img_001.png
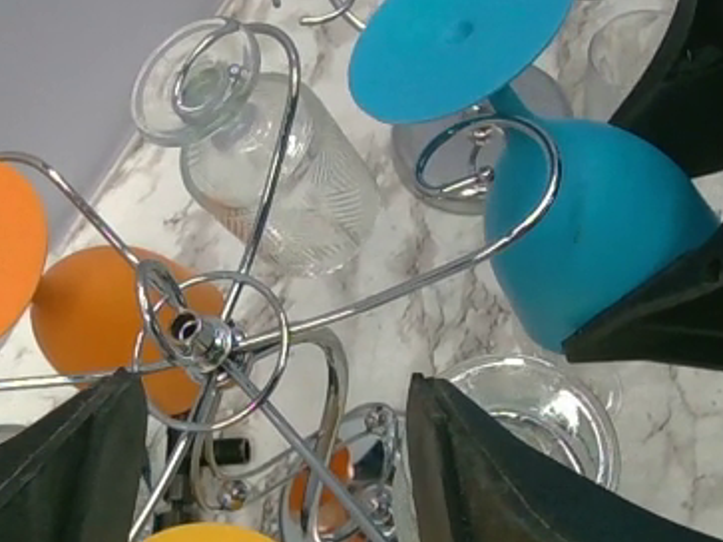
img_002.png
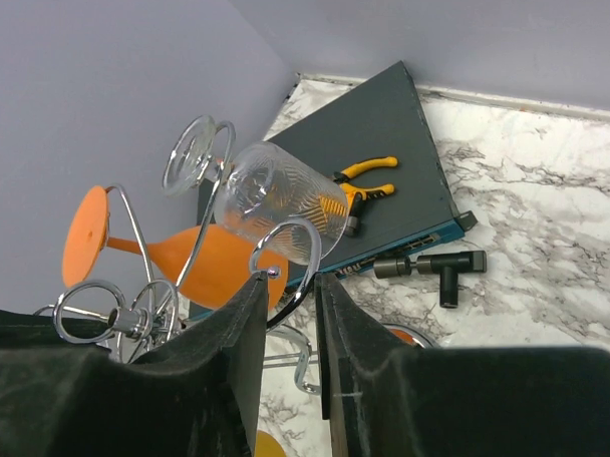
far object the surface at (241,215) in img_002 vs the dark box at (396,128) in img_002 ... the dark box at (396,128) in img_002
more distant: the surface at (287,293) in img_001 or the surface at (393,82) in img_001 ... the surface at (287,293) in img_001
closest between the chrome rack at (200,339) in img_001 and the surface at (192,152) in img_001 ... the chrome rack at (200,339) in img_001
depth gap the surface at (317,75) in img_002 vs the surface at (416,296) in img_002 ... 30 centimeters
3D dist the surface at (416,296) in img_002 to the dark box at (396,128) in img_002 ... 23 centimeters
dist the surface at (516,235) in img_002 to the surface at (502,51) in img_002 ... 21 centimeters
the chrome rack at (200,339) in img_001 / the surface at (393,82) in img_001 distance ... 10 centimeters
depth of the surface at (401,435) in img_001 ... 56 centimeters
